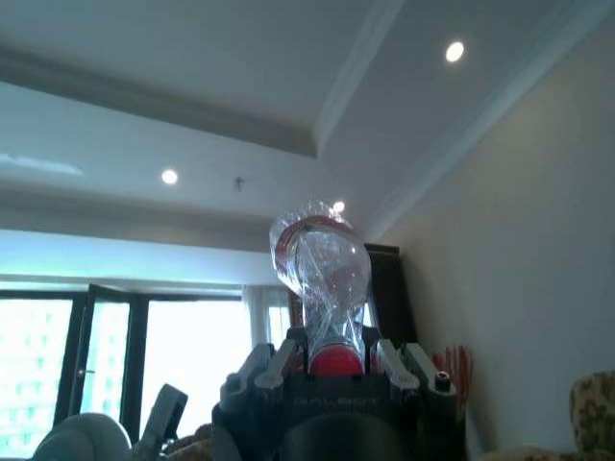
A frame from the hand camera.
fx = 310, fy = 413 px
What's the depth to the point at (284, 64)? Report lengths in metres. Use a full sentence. The point at (284, 64) lies at roughly 2.08 metres from the camera.
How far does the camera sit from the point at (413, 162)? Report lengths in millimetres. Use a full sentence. The point at (413, 162) has a depth from the camera of 2856 millimetres.
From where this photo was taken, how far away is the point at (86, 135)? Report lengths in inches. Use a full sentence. The point at (86, 135) lies at roughly 83 inches from the camera.
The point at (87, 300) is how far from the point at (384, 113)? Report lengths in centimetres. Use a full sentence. The straight-line distance between the point at (384, 113) and the point at (87, 300) is 356 centimetres.
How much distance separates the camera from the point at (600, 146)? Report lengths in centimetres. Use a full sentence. The point at (600, 146) appears at a camera distance of 169 centimetres.
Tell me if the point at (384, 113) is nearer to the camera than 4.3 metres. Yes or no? yes
